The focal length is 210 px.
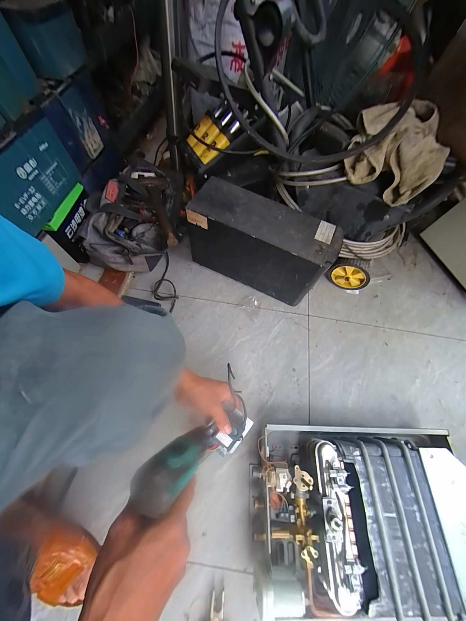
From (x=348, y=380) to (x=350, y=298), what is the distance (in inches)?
10.74

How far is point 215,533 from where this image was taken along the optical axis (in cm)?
44.8

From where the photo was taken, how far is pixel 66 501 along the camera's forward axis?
1.498ft

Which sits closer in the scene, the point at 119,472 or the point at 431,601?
the point at 431,601

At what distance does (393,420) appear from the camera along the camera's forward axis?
1.791 ft

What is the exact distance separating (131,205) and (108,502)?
0.822 m

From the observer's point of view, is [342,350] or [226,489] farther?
[342,350]

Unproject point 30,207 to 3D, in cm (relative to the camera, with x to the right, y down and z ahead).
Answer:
(-48.8, -24.9, 50.3)

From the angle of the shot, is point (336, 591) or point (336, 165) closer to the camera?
point (336, 591)

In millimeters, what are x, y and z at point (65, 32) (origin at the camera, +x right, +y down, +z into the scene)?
(-405, -673, 504)

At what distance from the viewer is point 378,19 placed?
0.481m

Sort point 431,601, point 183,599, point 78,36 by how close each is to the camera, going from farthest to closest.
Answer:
1. point 78,36
2. point 183,599
3. point 431,601

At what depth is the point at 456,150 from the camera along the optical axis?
0.411 meters

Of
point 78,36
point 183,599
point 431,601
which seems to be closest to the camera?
point 431,601

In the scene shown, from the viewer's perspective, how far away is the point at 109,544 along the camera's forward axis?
0.718ft

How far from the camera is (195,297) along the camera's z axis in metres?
0.684

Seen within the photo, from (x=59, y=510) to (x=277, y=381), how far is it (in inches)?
22.25

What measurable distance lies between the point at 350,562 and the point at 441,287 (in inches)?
32.18

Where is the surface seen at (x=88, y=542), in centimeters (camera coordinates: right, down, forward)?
(-29.2, 47.0, 42.2)

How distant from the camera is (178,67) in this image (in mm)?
527

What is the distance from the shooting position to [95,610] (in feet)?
0.594

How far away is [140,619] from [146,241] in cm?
69.4

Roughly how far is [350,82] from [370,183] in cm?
35.6
